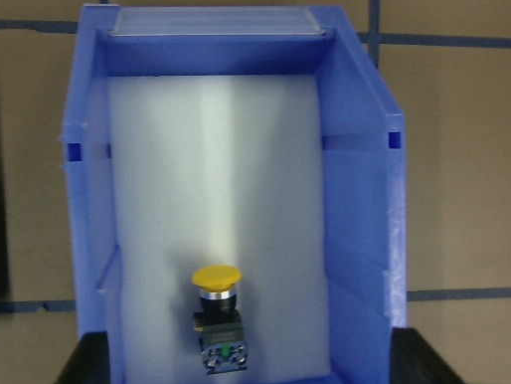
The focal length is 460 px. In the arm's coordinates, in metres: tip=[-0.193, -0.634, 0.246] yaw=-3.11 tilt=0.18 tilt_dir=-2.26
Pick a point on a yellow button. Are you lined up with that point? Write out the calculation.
Yellow button: at (218, 278)
Going straight down, the gripper lands at: (195, 250)
Error right in the image ~ 0.015 m
Error up in the image ~ -0.017 m
Image right, in the arm's axes = (cos(yaw), sin(yaw)) = (cos(-3.11), sin(-3.11)) = (-1.000, -0.032)
Image up, in the arm's axes = (-sin(yaw), cos(yaw)) = (0.032, -1.000)
Move = error right * image right + error up * image up = 0.015 * (-1.000, -0.032) + (-0.017) * (0.032, -1.000) = (-0.016, 0.017) m
New position = tip + move = (-0.193, -0.634) + (-0.016, 0.017) = (-0.209, -0.617) m
Distance to move = sqrt((-0.016)**2 + 0.017**2) = 0.023 m
Lined up (within 0.02 m)? 0.023 >= 0.02, so no
